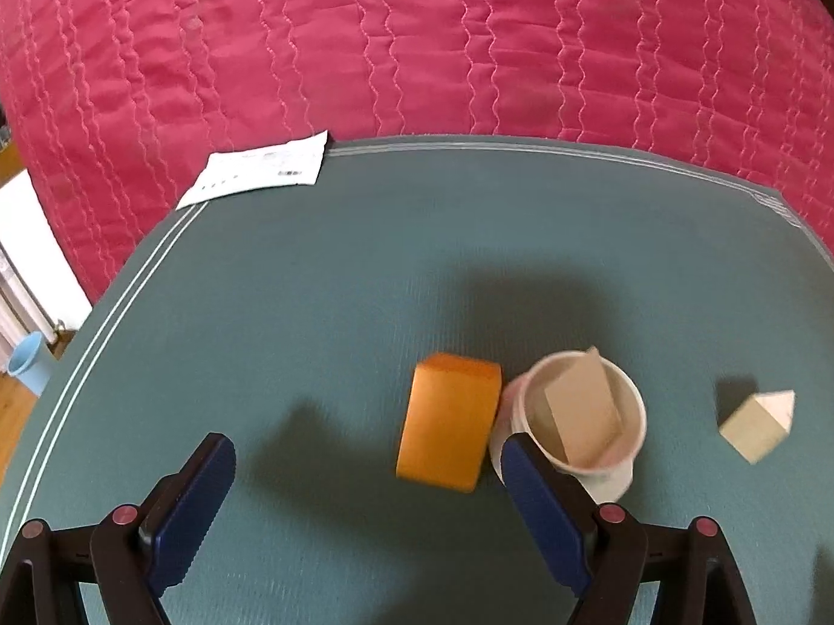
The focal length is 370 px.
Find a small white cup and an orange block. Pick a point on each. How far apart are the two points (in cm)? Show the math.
Small white cup: pixel (611, 485), depth ≈ 10.0 cm
Orange block: pixel (450, 422), depth ≈ 12.2 cm
Gap in the image plane ≈ 5.9 cm
Depth gap = 12.2 - 10.0 = 2.2 cm
Distance = √(gap in the image plane² + depth gap²) = √(5.9² + 2.2²) = 6.3 cm
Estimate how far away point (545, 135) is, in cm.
33.2
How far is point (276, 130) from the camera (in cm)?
36.4
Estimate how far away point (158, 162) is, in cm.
39.3
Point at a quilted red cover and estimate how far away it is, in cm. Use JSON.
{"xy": [399, 17], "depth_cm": 26.7}
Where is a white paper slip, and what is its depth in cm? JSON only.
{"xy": [260, 174], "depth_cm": 32.4}
